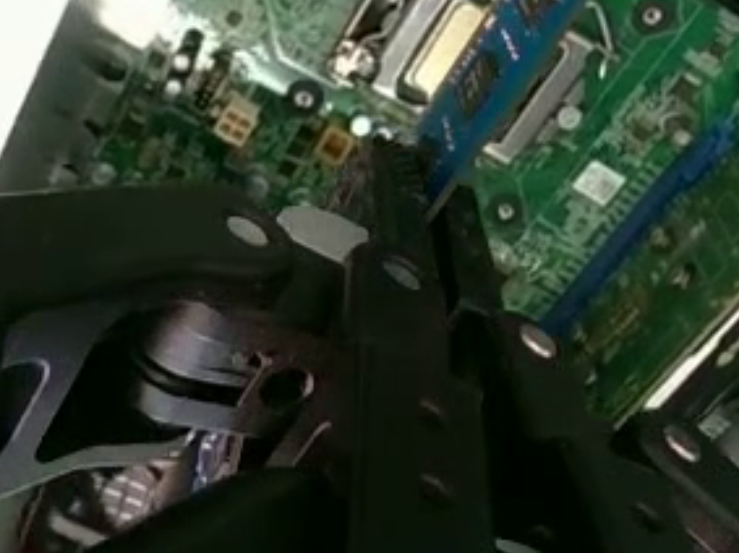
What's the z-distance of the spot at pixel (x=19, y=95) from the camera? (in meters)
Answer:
The camera is 0.171 meters from the spot at pixel (x=19, y=95).
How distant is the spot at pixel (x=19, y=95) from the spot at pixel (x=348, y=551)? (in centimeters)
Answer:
roughly 12.2 centimeters
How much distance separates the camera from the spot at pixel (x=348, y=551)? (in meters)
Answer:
That's 0.076 meters.
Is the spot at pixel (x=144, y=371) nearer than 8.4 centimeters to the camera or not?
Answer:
nope
